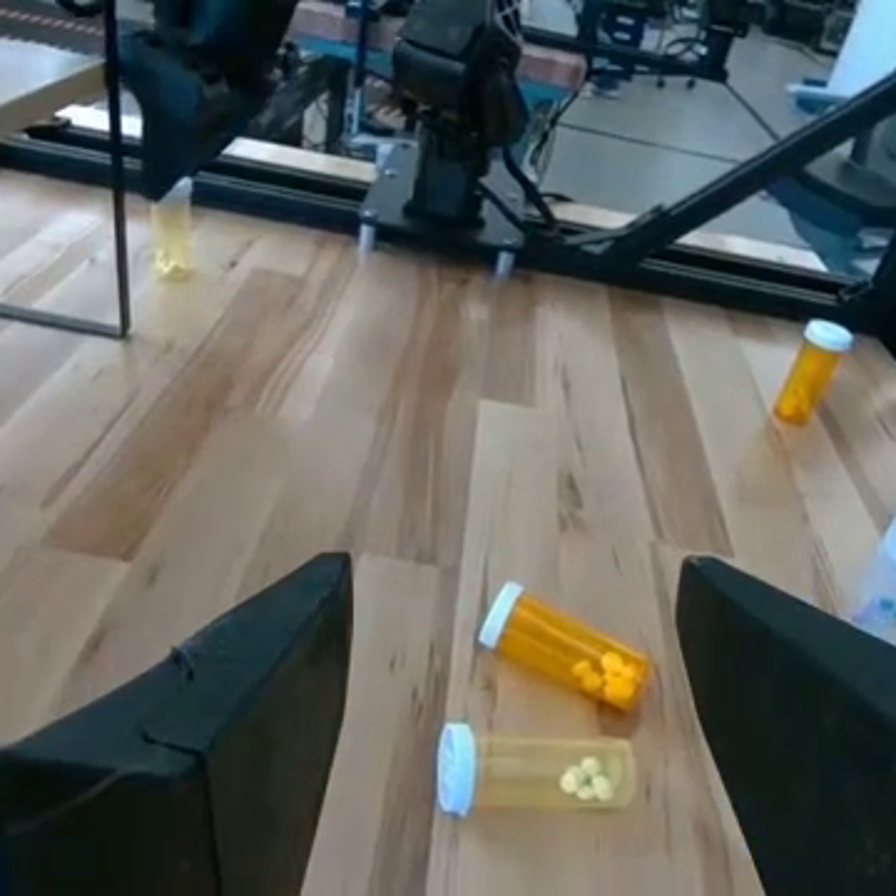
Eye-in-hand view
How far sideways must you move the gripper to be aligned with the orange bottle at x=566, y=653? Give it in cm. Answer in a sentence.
The horizontal offset in the image from the tool tip to the orange bottle at x=566, y=653 is 3 centimetres to the right.
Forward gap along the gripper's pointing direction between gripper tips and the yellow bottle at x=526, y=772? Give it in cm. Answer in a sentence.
For the fingertips to be even with the yellow bottle at x=526, y=772, the arm must advance 11 centimetres.
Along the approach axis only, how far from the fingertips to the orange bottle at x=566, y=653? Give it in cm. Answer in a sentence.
The orange bottle at x=566, y=653 lies ahead of the gripper tips, along the gripper axis, by 16 centimetres.
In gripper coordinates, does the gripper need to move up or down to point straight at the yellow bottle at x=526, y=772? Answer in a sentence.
In the tool frame, pointing straight at the yellow bottle at x=526, y=772 requires the gripper to move down.
